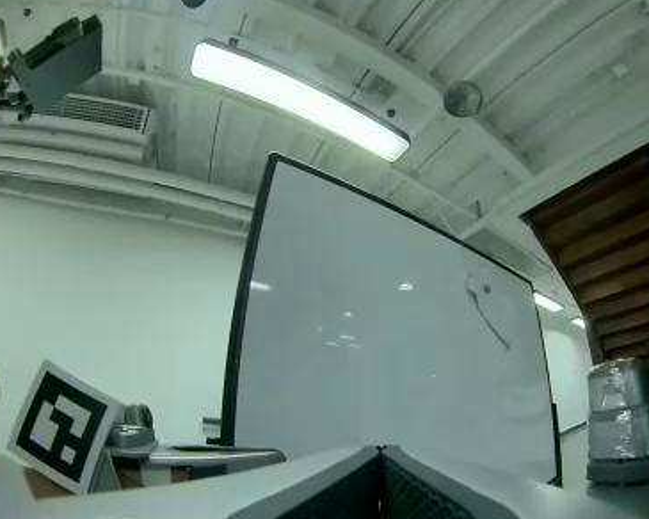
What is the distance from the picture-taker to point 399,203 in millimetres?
2355

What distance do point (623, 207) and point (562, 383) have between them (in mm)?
3028

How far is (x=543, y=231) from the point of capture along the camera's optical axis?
1919mm

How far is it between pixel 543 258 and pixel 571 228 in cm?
73.8

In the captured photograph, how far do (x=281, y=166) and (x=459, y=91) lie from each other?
3.438ft

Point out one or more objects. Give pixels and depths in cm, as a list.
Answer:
- whiteboard (379, 345): 52.7 cm

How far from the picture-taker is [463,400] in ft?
1.831

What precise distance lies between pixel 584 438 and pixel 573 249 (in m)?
3.282

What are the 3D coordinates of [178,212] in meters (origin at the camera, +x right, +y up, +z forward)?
(-1.197, 0.411, 2.199)

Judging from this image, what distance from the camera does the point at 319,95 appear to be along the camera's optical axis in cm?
125.4

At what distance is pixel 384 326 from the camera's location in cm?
55.6

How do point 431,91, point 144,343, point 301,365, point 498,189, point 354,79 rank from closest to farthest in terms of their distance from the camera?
1. point 301,365
2. point 431,91
3. point 354,79
4. point 144,343
5. point 498,189

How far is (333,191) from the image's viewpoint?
0.664 metres

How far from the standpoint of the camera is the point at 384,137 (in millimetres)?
1416

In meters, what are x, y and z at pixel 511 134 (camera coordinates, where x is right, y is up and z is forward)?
(1.221, 0.932, 1.548)

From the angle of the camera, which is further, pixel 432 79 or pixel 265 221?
pixel 432 79

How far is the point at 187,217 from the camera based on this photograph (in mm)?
2210

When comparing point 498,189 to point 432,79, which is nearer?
point 432,79
